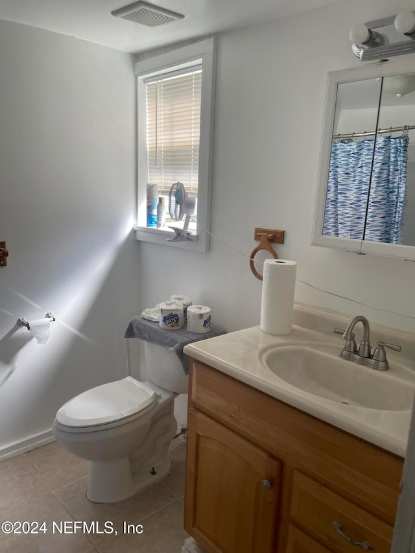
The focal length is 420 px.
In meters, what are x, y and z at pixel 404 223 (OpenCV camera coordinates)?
(0.61, -0.17, 1.32)

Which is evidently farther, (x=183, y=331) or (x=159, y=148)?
(x=159, y=148)

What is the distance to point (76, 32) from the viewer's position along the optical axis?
2020mm

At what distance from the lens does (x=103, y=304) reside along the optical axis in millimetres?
2482

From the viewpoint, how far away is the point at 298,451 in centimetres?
115

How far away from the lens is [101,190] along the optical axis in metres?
2.36

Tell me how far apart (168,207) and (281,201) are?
0.73 meters

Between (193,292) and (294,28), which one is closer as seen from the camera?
(294,28)

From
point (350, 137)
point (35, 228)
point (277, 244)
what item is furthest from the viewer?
point (35, 228)

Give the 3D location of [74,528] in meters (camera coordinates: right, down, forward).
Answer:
(-0.56, 1.05, 1.76)

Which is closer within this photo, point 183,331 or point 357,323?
point 357,323

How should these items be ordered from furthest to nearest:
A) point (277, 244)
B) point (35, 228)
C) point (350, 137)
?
point (35, 228) → point (277, 244) → point (350, 137)

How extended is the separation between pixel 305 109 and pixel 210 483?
55.7 inches

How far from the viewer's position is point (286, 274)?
5.09 feet

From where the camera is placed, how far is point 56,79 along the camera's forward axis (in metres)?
2.08

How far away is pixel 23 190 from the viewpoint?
205 cm

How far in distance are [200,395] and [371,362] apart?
58 cm

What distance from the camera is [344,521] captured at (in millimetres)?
1056

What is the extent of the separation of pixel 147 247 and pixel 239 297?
2.57 feet

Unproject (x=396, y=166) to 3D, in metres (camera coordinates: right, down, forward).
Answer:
(0.59, -0.34, 1.33)

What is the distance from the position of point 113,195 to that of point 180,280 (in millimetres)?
627

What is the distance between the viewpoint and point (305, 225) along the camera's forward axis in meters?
1.68

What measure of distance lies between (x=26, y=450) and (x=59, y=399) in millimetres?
294
